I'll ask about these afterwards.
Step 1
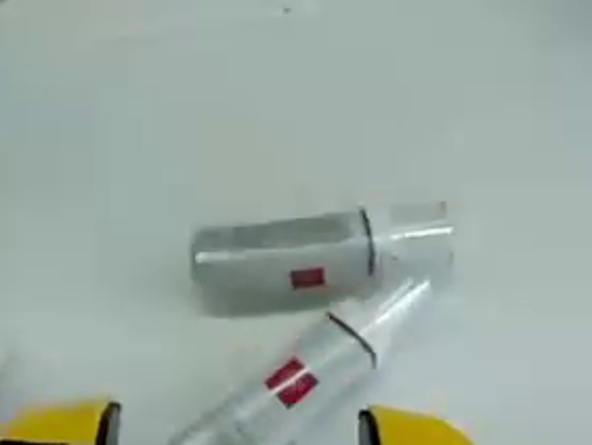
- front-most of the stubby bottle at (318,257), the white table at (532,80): stubby bottle
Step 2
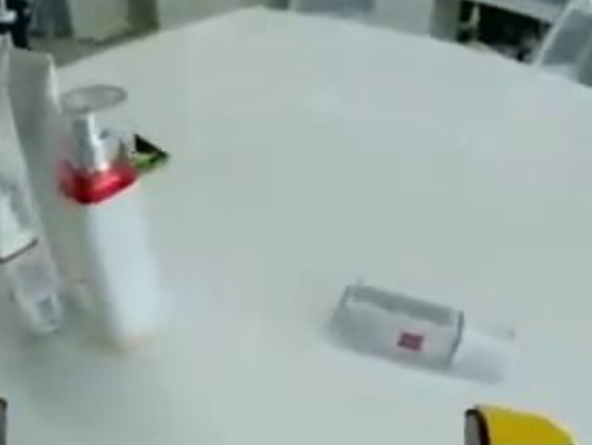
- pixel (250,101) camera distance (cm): 60
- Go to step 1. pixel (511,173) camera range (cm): 25
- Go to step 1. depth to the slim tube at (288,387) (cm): 16
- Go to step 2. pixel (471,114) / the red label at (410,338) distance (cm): 46
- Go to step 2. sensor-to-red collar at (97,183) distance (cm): 20
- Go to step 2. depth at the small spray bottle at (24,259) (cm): 23
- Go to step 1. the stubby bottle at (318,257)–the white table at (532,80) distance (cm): 25
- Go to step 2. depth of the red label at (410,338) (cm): 27
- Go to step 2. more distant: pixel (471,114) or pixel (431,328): pixel (471,114)
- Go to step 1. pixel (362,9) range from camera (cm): 42
